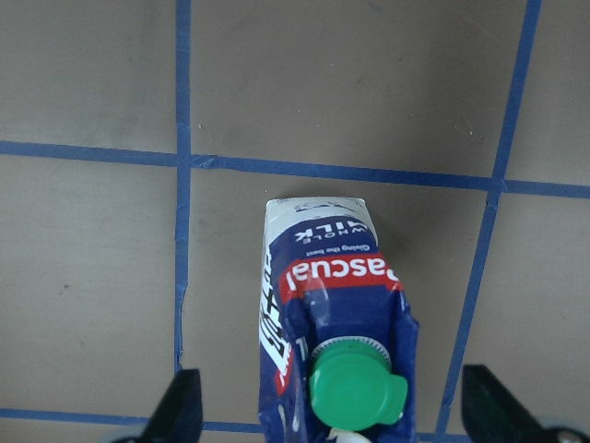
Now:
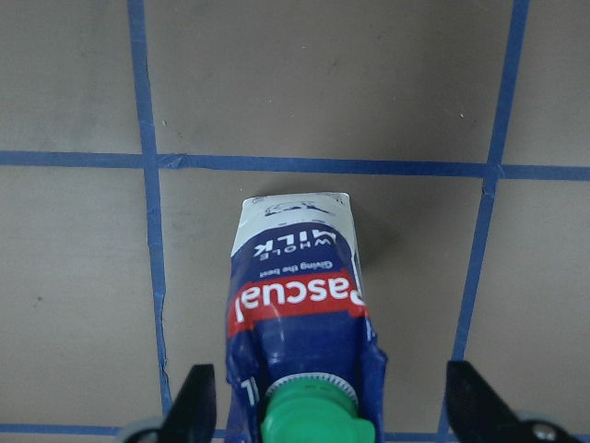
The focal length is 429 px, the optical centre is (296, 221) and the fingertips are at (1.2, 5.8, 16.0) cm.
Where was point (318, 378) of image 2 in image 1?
[359, 340]
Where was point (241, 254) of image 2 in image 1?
[280, 241]
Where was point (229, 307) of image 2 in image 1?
[278, 281]
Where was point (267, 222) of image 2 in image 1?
[301, 216]
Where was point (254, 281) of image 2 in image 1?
[303, 259]
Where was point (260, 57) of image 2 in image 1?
[292, 71]
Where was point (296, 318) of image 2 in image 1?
[340, 290]
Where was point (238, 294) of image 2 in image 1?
[288, 269]
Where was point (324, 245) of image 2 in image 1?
[361, 232]
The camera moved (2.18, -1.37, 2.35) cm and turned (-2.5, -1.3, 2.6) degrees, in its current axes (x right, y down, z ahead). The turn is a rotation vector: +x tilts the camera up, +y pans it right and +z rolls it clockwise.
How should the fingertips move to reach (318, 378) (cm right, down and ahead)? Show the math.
In image 1: (359, 340)
Lens distortion: small
Without the rotation = (359, 340) rotated by (2.5, 1.3, -2.6) degrees = (373, 317)
Shift in y = 317 - 378 = -61 px
Pixels from centre = 317 - 221 = 96 px
Depth = (focal length · move down - pixels from centre · move ahead) / shift = (429 · (-1.37) - 96 · 2.35) / (-61) = (-587.73 - 225.6) / (-61) = -813.33 / (-61) = 13.3 cm
Right of the camera = (x - centre x) · depth / focal length = (318 - 296) · 13.3 / 429 = 0.7 cm
Down from the camera = (y - centre y) · depth / focal length = (378 - 221) · 13.3 / 429 = 4.9 cm
Offset = (right, down, depth) - fingertips = (0.7, 4.9, 13.3) - (1.2, 5.8, 16.0) = (-0.5, -0.9, -2.7) cm
Is that point where the fingertips would close? maybe
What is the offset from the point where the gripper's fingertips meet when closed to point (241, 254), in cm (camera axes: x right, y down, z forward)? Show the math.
In image 1: (280, 241)
Lens distortion: small
Without the rotation = (280, 241) rotated by (2.5, 1.3, -2.6) degrees = (290, 223)
Shift in x = 290 - 241 = 49 px
Pixels from centre = 290 - 296 = -6 px
Depth = (focal length · move right - pixels from centre · move ahead) / shift = (429 · 2.18 - (-6) · 2.35) / 49 = (935.22 - (-14.1)) / 49 = 949.32 / 49 = 19.4 cm
Right of the camera = (x - centre x) · depth / focal length = (241 - 296) · 19.4 / 429 = -2.5 cm
Down from the camera = (y - centre y) · depth / focal length = (254 - 221) · 19.4 / 429 = 1.5 cm
Offset = (right, down, depth) - fingertips = (-2.5, 1.5, 19.4) - (1.2, 5.8, 16.0) = (-3.7, -4.3, 3.4) cm
Is that point where the fingertips would close? no
